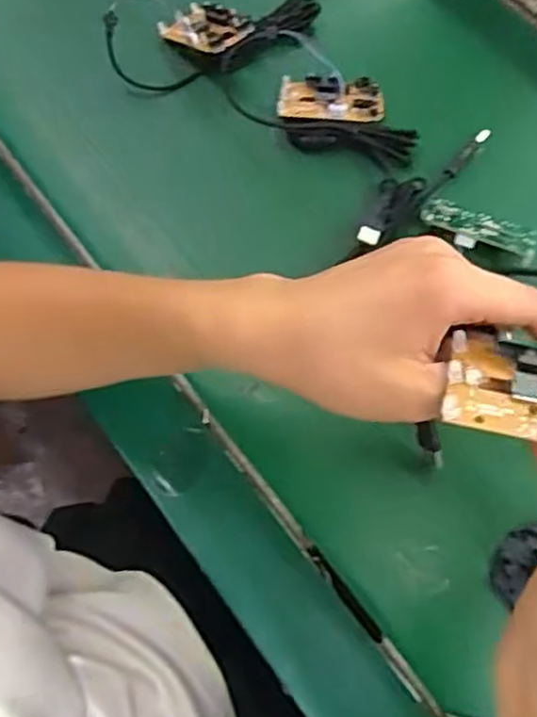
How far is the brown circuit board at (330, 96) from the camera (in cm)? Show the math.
Endpoints: (277, 99), (384, 101)
Actual size ≈ 8.2 cm
Apparent size = √((384 − 277)² + (101 − 99)²) = 107 px
Focal length ≈ 710 px
Distance = focal length × actual size ÷ apparent size = 710 × 8.2 ÷ 107 = 54.4 cm
